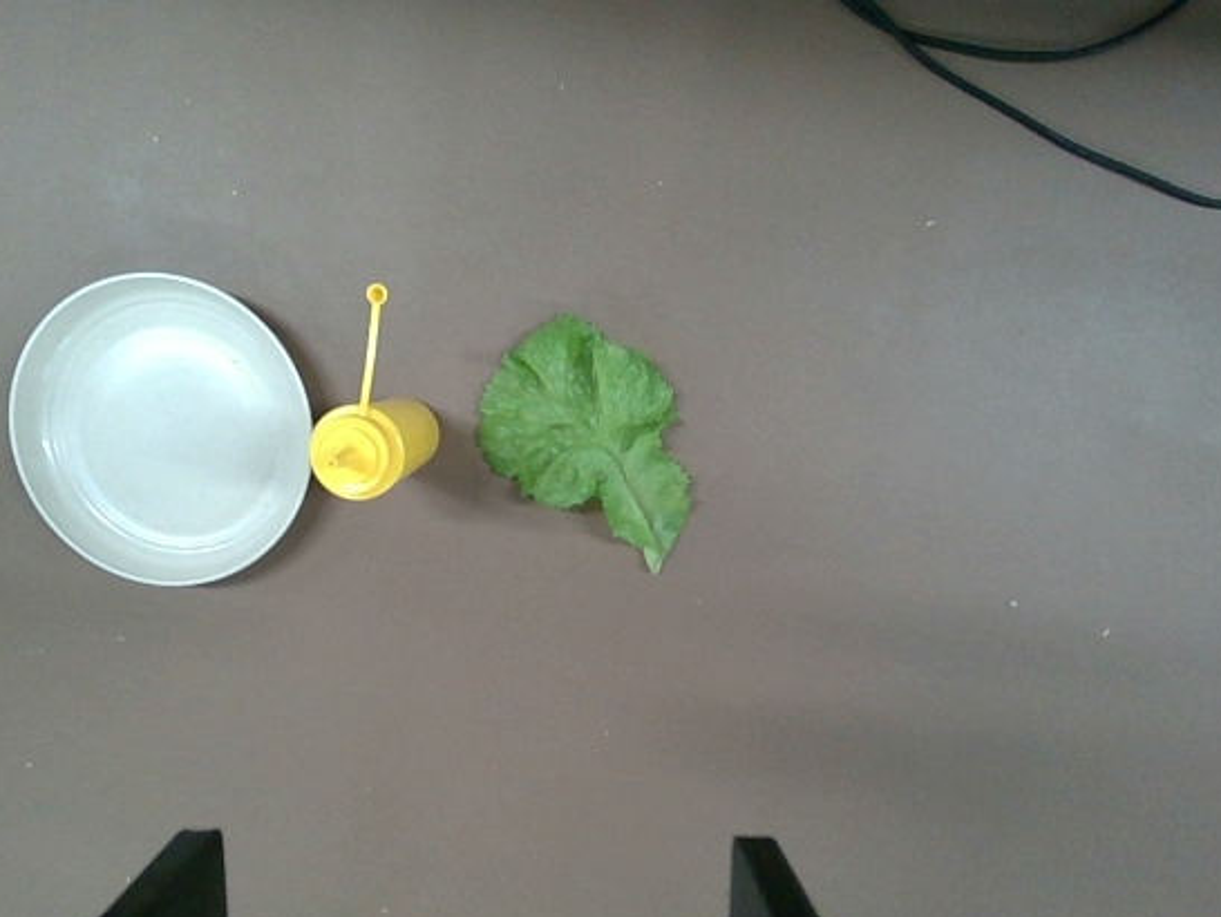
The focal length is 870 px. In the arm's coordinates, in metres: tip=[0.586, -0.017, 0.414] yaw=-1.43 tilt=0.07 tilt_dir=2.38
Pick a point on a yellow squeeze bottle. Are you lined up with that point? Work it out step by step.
Yellow squeeze bottle: pixel (367, 443)
Where the gripper would land: (552, 532)
Offset right in the picture ~ -0.084 m
Offset up in the picture ~ 0.066 m
Picture right, in the arm's axes = (cos(yaw), sin(yaw)) = (cos(-1.43), sin(-1.43)) = (0.140, -0.990)
Picture up, in the arm's axes = (-sin(yaw), cos(yaw)) = (0.990, 0.140)
Move = offset right * picture right + offset up * picture up = -0.084 * (0.140, -0.990) + 0.066 * (0.990, 0.140) = (0.054, 0.092) m
Goal = tip + move = (0.586, -0.017) + (0.054, 0.092) = (0.640, 0.075) m
Length of the move = sqrt(0.054**2 + 0.092**2) = 0.107 m
Lined up (within 0.02 m)? 0.107 >= 0.02, so no
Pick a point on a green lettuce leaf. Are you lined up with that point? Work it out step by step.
Green lettuce leaf: pixel (584, 432)
Where the gripper would land: (552, 532)
Offset right in the picture ~ 0.021 m
Offset up in the picture ~ 0.066 m
Picture right, in the arm's axes = (cos(yaw), sin(yaw)) = (cos(-1.43), sin(-1.43)) = (0.140, -0.990)
Picture up, in the arm's axes = (-sin(yaw), cos(yaw)) = (0.990, 0.140)
Move = offset right * picture right + offset up * picture up = 0.021 * (0.140, -0.990) + 0.066 * (0.990, 0.140) = (0.068, -0.012) m
Goal = tip + move = (0.586, -0.017) + (0.068, -0.012) = (0.654, -0.029) m
Length of the move = sqrt(0.068**2 + (-0.012)**2) = 0.069 m
Lined up (within 0.02 m)? 0.069 >= 0.02, so no
